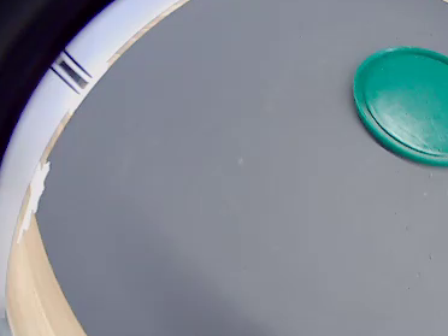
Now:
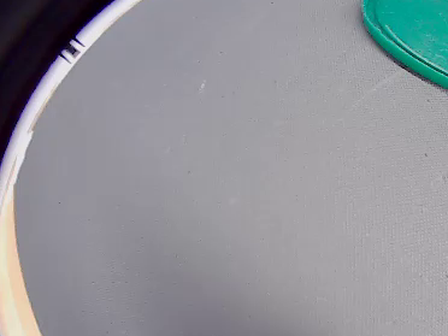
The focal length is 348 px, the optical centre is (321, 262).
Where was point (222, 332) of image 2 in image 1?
[272, 330]
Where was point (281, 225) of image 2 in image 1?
[307, 263]
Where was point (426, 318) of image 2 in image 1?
[397, 315]
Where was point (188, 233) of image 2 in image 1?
[246, 268]
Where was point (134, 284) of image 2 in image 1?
[204, 303]
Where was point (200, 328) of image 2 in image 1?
[257, 328]
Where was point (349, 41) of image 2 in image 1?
[344, 124]
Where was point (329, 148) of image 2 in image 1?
[334, 213]
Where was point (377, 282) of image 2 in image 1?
[366, 295]
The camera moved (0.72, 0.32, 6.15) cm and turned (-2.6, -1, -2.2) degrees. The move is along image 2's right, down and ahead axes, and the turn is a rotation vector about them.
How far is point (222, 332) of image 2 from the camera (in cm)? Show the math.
Same point in image 1: (272, 330)
Lens distortion: too large to triangulate
Depth: about 9.0 cm
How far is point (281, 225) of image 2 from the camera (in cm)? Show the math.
Same point in image 1: (307, 263)
Lens distortion: small
With the camera's turn undone = (307, 263) rotated by (2.6, 1, 2.2) degrees = (313, 247)
Disparity in x = 313 - 281 = 32 px
Pixels from centre = 313 - 321 = -8 px
Depth = (focal length * move right - pixels from centre * move ahead) / disparity = (348 * 0.72 - (-8) * 6.15) / 32 = (250.56 - (-49.2)) / 32 = 299.76 / 32 = 9.4 cm
